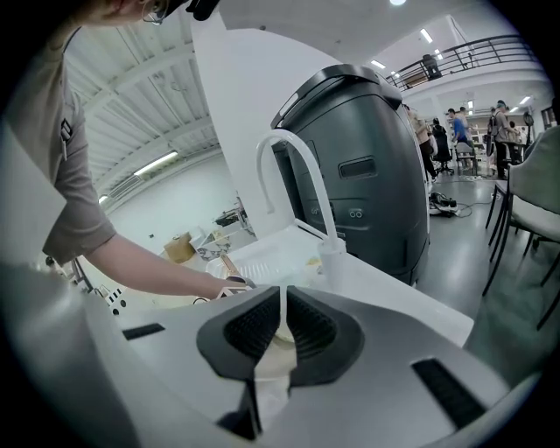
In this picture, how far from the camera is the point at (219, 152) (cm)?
329.6

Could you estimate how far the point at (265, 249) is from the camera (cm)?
60.4

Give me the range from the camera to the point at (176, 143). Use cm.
217.7

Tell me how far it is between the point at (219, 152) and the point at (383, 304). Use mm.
4265

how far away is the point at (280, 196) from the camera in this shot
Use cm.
68.6

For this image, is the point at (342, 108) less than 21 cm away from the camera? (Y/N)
N

